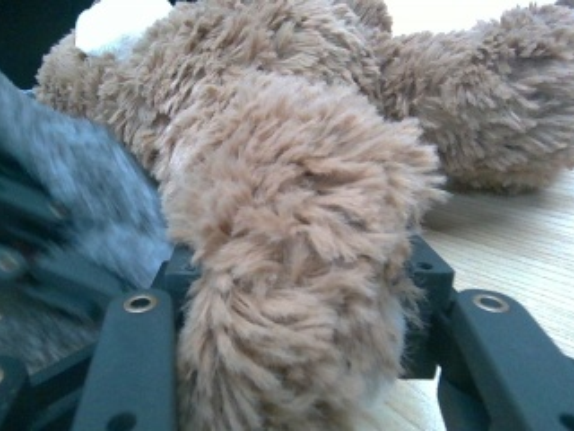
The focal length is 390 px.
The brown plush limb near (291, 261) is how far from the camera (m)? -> 0.071
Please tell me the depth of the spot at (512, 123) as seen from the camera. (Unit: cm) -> 15.2
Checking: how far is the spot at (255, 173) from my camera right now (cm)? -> 8.0
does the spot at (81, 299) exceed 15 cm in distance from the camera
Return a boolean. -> False
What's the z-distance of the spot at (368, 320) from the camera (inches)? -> 2.7
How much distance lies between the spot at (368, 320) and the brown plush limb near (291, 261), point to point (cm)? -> 1.7
